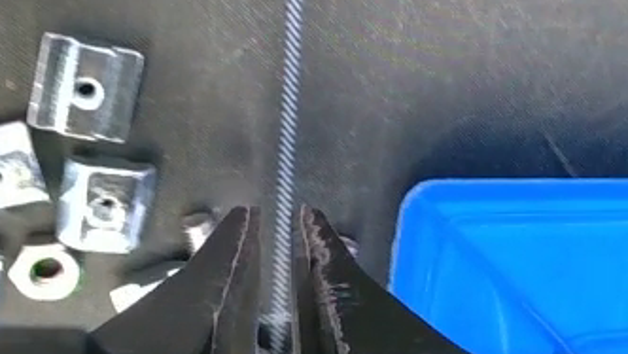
the hex nut at (46, 273)_width: 1.6 cm.
the hex nut at (46, 273) depth (from camera): 16.6 cm.
